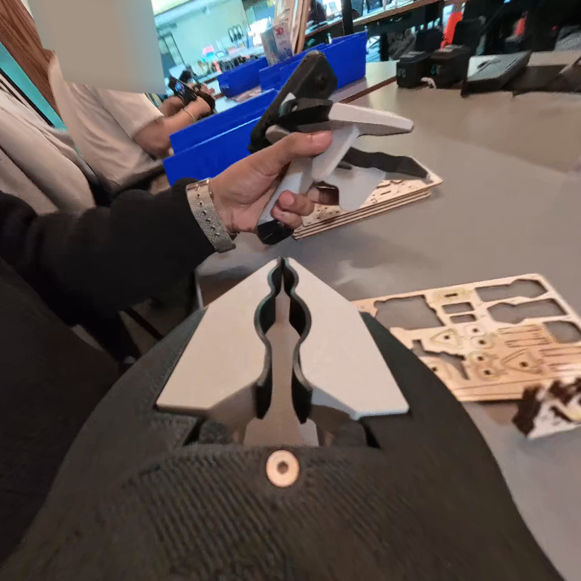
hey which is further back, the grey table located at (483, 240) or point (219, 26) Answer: Point (219, 26) sits farther back.
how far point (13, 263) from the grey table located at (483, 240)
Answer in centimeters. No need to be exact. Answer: Just about 46 cm.
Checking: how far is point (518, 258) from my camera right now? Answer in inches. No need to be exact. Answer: The camera is 9 in from point (518, 258).
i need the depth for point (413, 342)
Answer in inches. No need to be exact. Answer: 8 in from the camera.
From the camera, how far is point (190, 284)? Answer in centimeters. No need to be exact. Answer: Roughly 141 cm.
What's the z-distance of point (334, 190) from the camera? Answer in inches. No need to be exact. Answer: It's about 11 in away.
